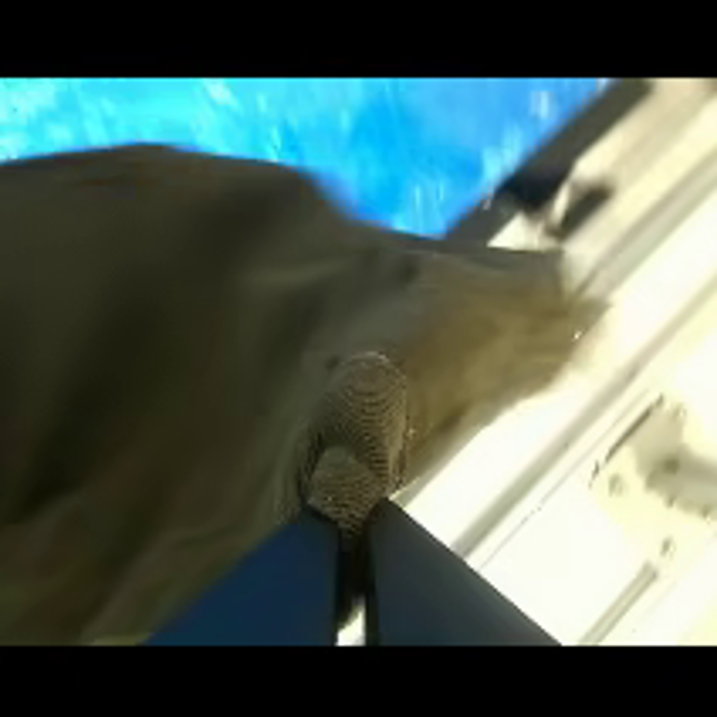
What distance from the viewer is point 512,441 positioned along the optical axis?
0.537m

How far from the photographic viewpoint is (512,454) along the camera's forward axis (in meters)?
0.538

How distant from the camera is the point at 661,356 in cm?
56.8

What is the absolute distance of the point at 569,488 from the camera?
1.822 feet

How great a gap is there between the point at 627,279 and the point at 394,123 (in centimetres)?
19.1

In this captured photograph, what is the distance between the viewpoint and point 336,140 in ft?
1.581

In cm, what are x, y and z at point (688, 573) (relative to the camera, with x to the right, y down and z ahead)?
(23.8, 15.6, 59.4)

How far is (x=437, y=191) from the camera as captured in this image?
50.4cm

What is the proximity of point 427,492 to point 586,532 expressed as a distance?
126mm

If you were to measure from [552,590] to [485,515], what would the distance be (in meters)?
0.079

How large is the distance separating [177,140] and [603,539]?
1.264 ft

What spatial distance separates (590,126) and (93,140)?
31.1 centimetres

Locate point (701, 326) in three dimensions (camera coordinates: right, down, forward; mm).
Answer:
(239, -22, 576)

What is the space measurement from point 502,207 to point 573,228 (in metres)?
0.053

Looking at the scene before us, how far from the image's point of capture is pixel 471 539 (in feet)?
1.754

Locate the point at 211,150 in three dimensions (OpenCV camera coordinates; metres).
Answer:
(-0.082, -0.117, 0.455)

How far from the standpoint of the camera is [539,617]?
560 millimetres

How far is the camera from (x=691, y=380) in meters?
0.578
